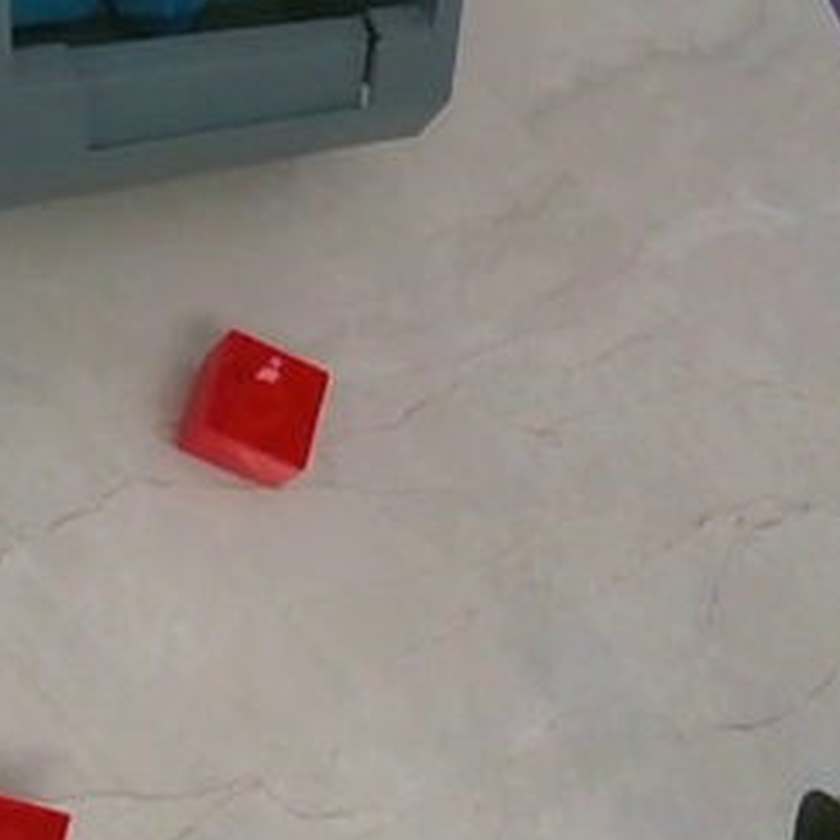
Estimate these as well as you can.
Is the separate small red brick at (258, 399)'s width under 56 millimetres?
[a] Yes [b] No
a

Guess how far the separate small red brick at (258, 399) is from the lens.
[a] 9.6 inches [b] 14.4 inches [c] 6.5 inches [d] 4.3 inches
b

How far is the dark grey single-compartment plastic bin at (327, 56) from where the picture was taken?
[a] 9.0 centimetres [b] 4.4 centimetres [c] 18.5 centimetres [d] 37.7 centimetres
d

